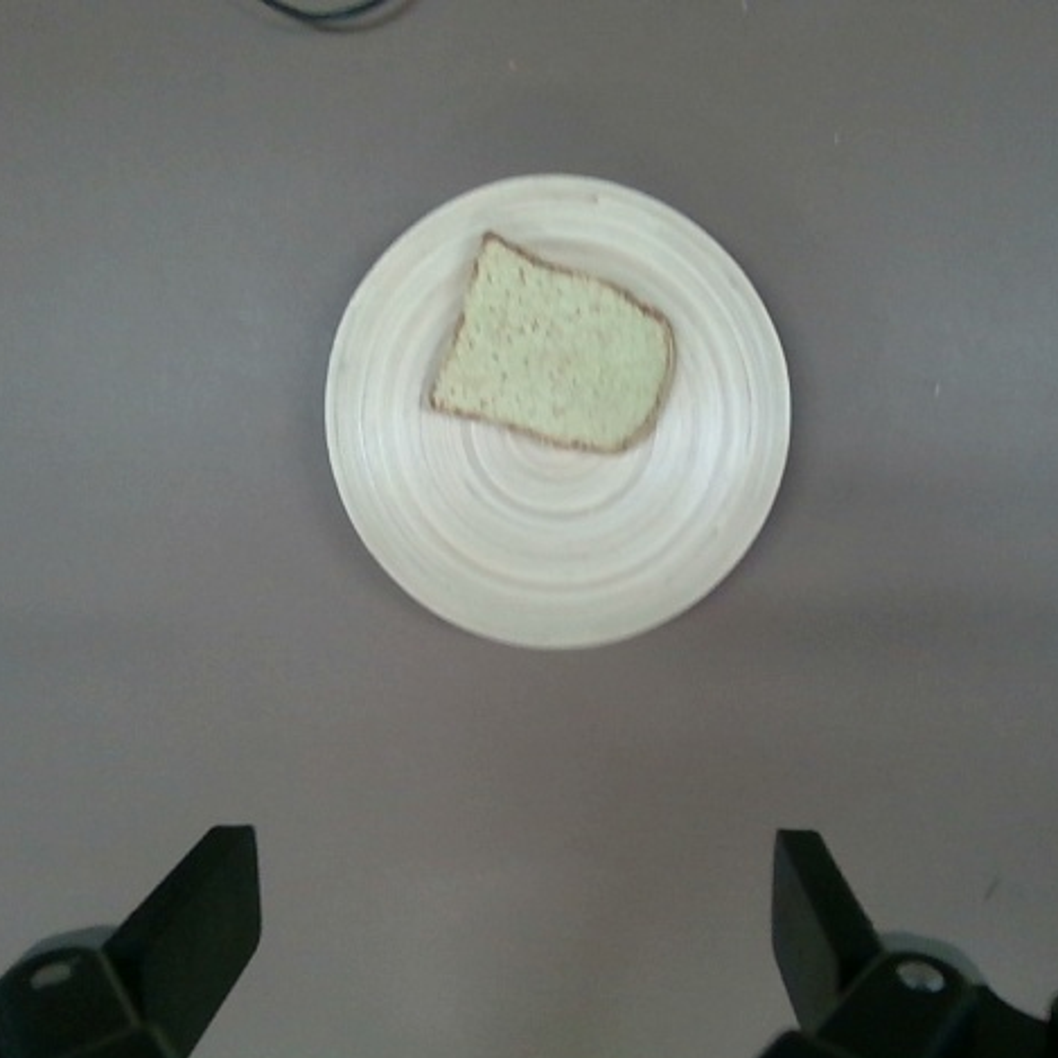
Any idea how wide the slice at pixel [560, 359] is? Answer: 5.5 in
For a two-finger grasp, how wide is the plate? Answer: 11.8 in
